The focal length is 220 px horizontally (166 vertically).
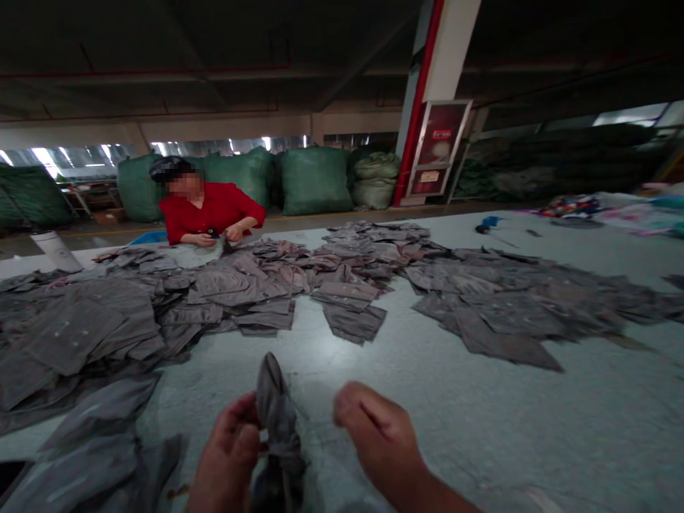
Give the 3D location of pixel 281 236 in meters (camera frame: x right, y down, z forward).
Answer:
(-0.318, -0.136, 1.101)

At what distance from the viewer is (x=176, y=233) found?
0.932 metres

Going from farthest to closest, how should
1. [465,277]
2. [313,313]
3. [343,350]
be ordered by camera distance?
[465,277] > [313,313] > [343,350]

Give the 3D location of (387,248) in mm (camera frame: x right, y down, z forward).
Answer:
(148, -37, 808)

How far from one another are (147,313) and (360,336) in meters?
0.439

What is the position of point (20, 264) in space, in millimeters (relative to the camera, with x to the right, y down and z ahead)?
(-1269, 49, 591)

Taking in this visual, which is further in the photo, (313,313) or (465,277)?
(465,277)

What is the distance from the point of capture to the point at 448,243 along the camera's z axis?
1035mm

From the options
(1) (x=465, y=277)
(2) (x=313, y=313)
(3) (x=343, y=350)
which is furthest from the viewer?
(1) (x=465, y=277)

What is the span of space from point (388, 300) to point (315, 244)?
0.513 m

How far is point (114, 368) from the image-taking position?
12.43 inches

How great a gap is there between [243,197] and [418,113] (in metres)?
4.267

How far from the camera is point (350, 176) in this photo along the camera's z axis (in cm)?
689.7

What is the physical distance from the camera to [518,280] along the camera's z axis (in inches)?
27.45

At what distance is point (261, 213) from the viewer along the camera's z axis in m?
1.121

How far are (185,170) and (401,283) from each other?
3.750 feet

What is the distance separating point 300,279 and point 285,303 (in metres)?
0.119

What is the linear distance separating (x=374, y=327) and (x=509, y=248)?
80.8 cm

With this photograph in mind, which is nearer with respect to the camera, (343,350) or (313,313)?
(343,350)

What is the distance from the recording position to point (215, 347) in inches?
16.26

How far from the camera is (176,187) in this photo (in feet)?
2.885

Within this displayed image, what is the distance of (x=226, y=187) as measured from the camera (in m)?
1.040
